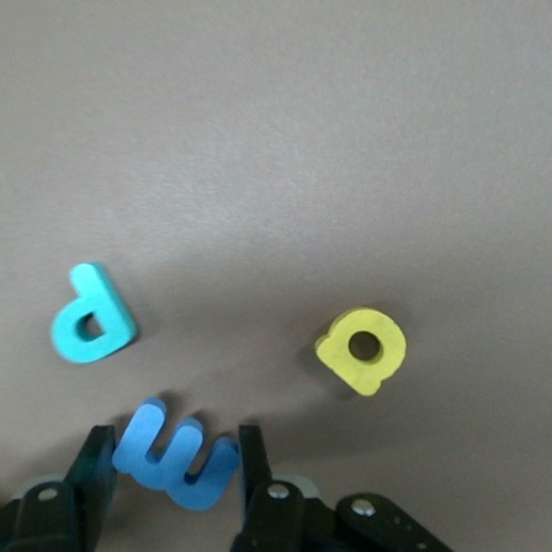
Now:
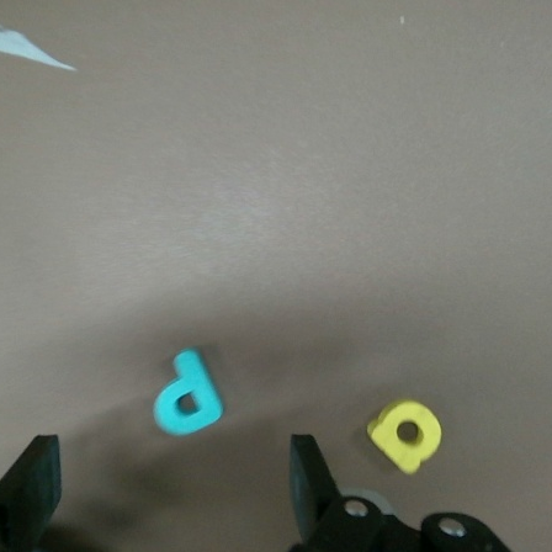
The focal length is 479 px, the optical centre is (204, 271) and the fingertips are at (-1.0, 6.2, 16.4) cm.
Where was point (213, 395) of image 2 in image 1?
[120, 316]
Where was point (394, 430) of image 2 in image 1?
[346, 344]
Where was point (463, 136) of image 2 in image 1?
out of view
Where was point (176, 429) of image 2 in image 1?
[77, 356]
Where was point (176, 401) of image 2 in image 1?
[76, 323]
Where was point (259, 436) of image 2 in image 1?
[181, 363]
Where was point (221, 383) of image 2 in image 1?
[130, 302]
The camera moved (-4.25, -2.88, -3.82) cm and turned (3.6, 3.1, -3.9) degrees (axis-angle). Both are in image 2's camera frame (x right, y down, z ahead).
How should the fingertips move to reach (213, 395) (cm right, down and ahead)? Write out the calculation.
In image 1: (120, 316)
Lens distortion: small
With the camera's turn undone = (120, 316) rotated by (-3.6, -3.1, 3.9) degrees = (88, 340)
Shift in x = 88 - 213 = -125 px
Pixels from centre = 88 - 204 = -116 px
Depth = (focal length · move right - pixels from centre · move ahead) / shift = (479 · (-4.25) - (-116) · (-3.82)) / (-125) = (-2035.75 - 443.12) / (-125) = -2478.87 / (-125) = 19.8 cm
Right of the camera = (x - centre x) · depth / focal length = (213 - 204) · 19.8 / 479 = 0.4 cm
Down from the camera = (y - centre y) · depth / focal length = (395 - 271) · 19.8 / 479 = 5.1 cm
Offset = (right, down, depth) - fingertips = (0.4, 5.1, 19.8) - (-1.0, 6.2, 16.4) = (1.4, -1.1, 3.4) cm
Is that point where the fingertips would close? no
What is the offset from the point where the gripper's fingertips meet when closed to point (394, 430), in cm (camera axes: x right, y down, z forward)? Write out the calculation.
In image 1: (346, 344)
Lens distortion: small
With the camera's turn undone = (346, 344) rotated by (-3.6, -3.1, 3.9) degrees = (314, 382)
Shift in x = 314 - 394 = -80 px
Pixels from centre = 314 - 204 = 110 px
Depth = (focal length · move right - pixels from centre · move ahead) / shift = (479 · (-4.25) - 110 · (-3.82)) / (-80) = (-2035.75 - (-420.2)) / (-80) = -1615.55 / (-80) = 20.2 cm
Right of the camera = (x - centre x) · depth / focal length = (394 - 204) · 20.2 / 479 = 8.0 cm
Down from the camera = (y - centre y) · depth / focal length = (430 - 271) · 20.2 / 479 = 6.7 cm
Offset = (right, down, depth) - fingertips = (8.0, 6.7, 20.2) - (-1.0, 6.2, 16.4) = (9.0, 0.5, 3.8) cm
Is that point where the fingertips would close? no
